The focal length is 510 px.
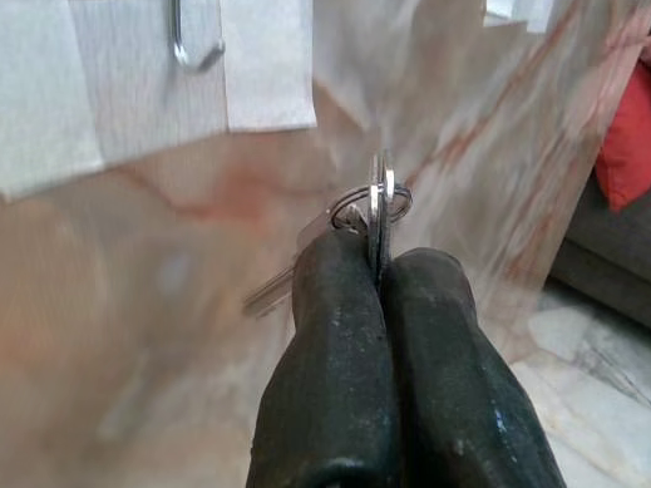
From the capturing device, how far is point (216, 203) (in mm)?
148

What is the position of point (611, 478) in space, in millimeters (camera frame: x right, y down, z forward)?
(582, 478, 1010)

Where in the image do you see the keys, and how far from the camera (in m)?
[371,203], 0.093 m

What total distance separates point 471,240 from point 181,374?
0.255 meters

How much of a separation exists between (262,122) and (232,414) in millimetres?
123

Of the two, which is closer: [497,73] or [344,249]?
[344,249]

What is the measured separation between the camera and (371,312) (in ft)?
0.235

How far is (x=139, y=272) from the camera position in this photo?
0.137m

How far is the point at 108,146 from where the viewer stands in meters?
0.114

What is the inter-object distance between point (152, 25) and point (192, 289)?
0.251 ft

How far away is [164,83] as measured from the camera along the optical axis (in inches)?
4.67

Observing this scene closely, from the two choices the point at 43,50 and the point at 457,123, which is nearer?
the point at 43,50

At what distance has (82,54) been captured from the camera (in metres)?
0.102

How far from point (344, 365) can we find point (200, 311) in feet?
0.368

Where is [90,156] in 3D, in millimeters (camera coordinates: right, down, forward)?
(-51, -19, 112)

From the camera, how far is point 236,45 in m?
0.129

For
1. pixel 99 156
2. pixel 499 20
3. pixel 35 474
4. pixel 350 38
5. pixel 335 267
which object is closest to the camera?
pixel 335 267

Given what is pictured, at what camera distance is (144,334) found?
0.149m
